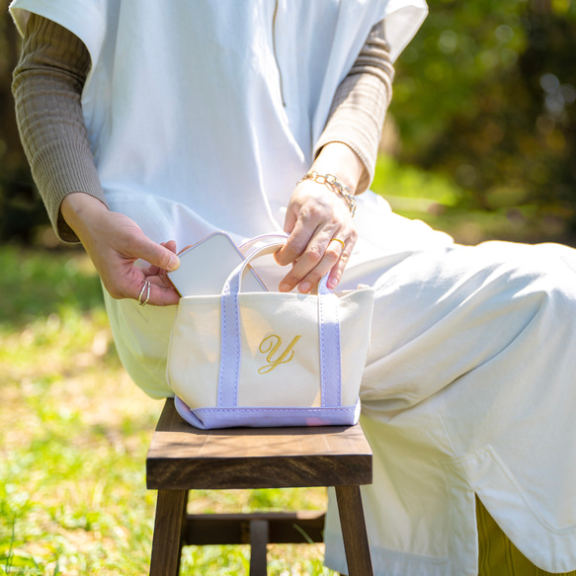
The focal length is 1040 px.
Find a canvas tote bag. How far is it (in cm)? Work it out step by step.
Pixel: (270, 355)
Edge pixels: (167, 365), (367, 347)
Apparent size = √((367 - 167)² + (365 - 347)²) = 201 px
Actual size ≈ 21.5 cm
Depth = focal length · actual size / apparent size = 1040 · 21.5 / 201 = 111.2 cm
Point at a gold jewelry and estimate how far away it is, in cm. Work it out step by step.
Pixel: (333, 188)
Edge pixels: (308, 172), (355, 203)
Apparent size = √((355 - 308)² + (203 - 172)²) = 56 px
Actual size ≈ 6.7 cm
Depth = focal length · actual size / apparent size = 1040 · 6.7 / 56 = 124.4 cm
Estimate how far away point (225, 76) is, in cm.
130.0
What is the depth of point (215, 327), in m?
1.123
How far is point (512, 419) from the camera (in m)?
1.183
